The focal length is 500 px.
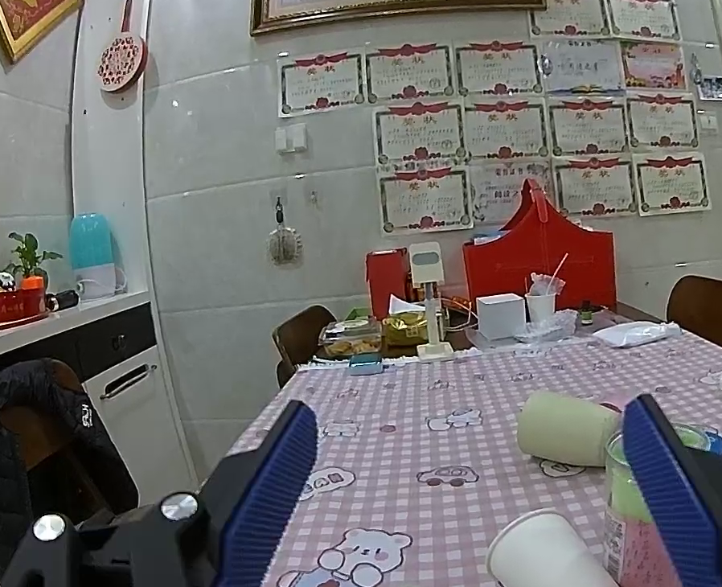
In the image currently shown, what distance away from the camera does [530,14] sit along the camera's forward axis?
4.440 ft

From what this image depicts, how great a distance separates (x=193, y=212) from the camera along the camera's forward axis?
160.3 centimetres

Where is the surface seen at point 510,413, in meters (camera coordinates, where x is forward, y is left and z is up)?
(0.668, -0.208, -0.173)

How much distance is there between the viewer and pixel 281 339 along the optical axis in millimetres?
1069

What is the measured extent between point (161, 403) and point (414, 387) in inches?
45.10

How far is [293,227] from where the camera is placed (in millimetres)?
1559

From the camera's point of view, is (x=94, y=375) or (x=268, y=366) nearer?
(x=94, y=375)

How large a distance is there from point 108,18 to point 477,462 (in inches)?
77.24

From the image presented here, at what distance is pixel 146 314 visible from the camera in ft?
5.287

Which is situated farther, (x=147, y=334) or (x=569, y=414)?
(x=147, y=334)

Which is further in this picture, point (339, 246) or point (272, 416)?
point (339, 246)

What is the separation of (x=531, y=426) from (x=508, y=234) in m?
0.854

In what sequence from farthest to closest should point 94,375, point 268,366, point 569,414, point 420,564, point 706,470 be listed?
point 268,366 > point 94,375 > point 569,414 > point 420,564 > point 706,470

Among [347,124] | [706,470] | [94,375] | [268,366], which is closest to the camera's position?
[706,470]

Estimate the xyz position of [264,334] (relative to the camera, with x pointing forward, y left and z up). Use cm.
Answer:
(162.3, 32.1, -13.3)

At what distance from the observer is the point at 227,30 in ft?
4.941

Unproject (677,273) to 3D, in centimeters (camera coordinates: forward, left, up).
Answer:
(139.9, -103.6, 6.0)

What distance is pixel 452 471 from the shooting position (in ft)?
1.766

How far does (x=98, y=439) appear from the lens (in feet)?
3.308

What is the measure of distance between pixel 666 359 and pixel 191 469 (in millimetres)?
1635

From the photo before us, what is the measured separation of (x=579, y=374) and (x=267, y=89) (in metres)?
1.288

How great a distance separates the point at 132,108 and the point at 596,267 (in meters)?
1.622

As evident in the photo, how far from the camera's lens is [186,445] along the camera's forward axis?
172.8 cm
